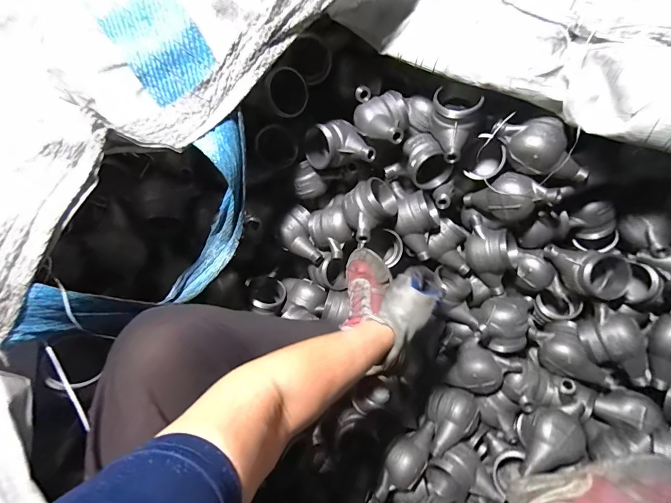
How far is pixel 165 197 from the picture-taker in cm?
54.9

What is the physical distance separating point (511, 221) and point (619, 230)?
9.24 inches

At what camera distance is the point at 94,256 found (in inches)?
20.10

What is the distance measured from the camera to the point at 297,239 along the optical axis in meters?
0.68

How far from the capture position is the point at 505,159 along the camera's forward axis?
1.845 feet

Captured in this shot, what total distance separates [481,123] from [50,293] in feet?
2.18

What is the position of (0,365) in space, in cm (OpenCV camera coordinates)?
(-36.5, 12.5, 38.1)

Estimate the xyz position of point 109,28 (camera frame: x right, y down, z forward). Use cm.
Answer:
(-26.1, -25.9, 39.8)

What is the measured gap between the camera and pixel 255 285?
2.426 feet

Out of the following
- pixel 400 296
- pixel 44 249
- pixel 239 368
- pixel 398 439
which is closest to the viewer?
pixel 239 368

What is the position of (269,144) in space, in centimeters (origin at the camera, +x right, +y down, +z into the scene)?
(-12.0, -19.7, 62.2)

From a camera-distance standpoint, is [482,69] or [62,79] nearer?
[62,79]

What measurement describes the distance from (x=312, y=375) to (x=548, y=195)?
0.46 metres

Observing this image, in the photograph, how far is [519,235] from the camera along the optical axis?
630mm

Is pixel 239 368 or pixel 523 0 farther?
pixel 523 0

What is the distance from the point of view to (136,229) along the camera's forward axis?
544mm

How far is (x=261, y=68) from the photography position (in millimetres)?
443

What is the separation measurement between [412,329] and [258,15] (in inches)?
16.83

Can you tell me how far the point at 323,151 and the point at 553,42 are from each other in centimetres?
39.2

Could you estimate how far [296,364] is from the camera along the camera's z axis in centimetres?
32.7

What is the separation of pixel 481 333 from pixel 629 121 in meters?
0.38

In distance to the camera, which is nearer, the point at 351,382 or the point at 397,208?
the point at 351,382

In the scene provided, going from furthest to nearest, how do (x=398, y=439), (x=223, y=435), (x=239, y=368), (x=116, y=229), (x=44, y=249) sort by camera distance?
(x=398, y=439) > (x=116, y=229) > (x=44, y=249) > (x=239, y=368) > (x=223, y=435)
